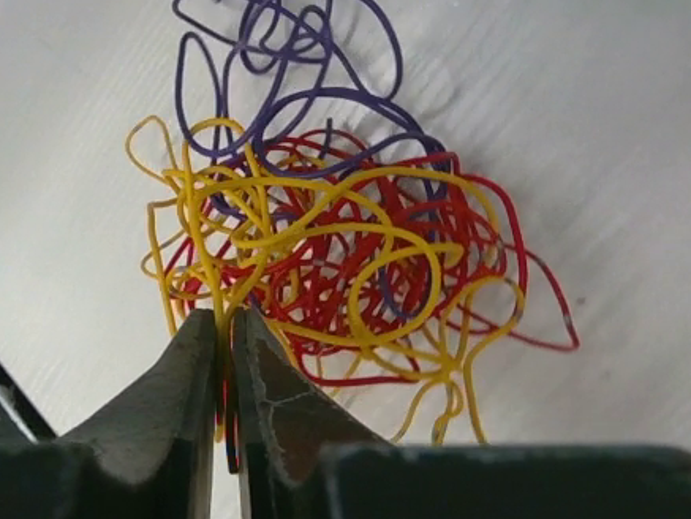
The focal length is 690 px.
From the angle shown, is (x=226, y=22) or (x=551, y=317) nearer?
(x=551, y=317)

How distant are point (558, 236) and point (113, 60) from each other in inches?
6.46

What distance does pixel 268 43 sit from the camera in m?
0.22

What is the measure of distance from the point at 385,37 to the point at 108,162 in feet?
0.36

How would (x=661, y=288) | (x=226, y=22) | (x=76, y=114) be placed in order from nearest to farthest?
(x=661, y=288), (x=226, y=22), (x=76, y=114)

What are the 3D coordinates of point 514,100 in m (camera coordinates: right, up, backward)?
(0.046, 0.044, -0.200)

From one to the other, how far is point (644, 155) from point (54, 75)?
0.20 meters

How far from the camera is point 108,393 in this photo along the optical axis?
0.25 metres

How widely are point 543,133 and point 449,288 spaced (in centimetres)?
5.0

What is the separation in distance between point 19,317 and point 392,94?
0.576 feet

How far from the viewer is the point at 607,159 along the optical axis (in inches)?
7.62

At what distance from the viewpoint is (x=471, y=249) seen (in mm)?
198

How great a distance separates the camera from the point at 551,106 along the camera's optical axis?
0.20 metres

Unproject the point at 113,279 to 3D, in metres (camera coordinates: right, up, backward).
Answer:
(-0.088, -0.008, -0.249)

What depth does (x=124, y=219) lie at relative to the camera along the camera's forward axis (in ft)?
0.81

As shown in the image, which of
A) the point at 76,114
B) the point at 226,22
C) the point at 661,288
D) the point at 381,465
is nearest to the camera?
the point at 381,465

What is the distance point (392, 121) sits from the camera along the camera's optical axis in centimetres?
20.8

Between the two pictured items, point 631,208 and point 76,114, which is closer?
point 631,208

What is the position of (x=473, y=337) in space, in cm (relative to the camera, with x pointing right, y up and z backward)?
(3.6, -2.2, -20.6)

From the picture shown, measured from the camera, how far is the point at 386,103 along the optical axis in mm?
208

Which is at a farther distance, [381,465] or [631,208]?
[631,208]

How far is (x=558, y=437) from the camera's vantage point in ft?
0.67
